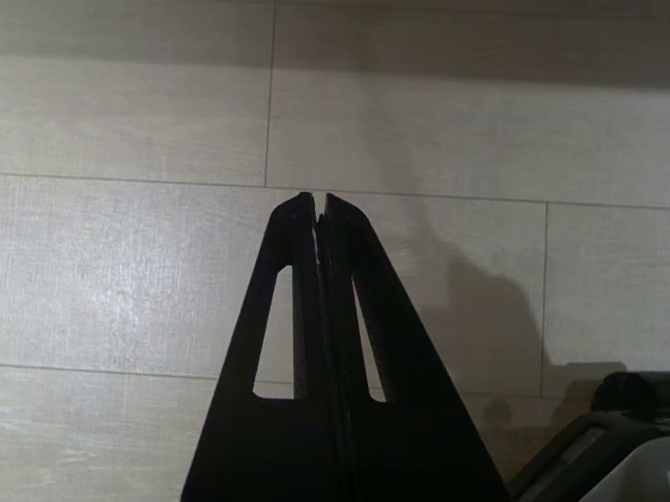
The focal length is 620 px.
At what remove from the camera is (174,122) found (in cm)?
62.7

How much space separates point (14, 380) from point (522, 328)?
516 millimetres

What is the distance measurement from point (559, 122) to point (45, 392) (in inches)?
23.27

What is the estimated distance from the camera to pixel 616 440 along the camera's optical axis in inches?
16.31

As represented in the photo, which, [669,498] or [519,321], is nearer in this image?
[669,498]

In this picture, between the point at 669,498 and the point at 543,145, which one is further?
the point at 543,145

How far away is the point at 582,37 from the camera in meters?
0.666

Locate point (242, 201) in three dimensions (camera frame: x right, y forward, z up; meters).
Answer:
(-0.095, 0.630, 0.052)

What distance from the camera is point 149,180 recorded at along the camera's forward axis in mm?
622

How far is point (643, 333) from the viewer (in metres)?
0.659

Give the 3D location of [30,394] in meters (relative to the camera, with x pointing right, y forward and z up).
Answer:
(-0.307, 0.600, -0.145)

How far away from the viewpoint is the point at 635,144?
667mm

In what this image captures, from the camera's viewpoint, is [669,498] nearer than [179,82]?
Yes

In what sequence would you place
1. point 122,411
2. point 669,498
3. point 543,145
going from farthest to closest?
point 543,145 → point 122,411 → point 669,498

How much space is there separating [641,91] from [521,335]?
278 millimetres

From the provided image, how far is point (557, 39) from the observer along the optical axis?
0.663m

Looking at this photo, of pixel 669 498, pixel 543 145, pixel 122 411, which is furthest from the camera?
pixel 543 145

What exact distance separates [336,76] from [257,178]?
133mm

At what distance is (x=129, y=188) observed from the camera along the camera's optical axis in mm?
620

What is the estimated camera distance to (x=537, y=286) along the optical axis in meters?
0.652

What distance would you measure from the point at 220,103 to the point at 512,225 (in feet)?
1.061

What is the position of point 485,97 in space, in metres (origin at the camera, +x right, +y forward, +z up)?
(0.153, 0.656, 0.158)

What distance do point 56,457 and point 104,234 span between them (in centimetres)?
23.1
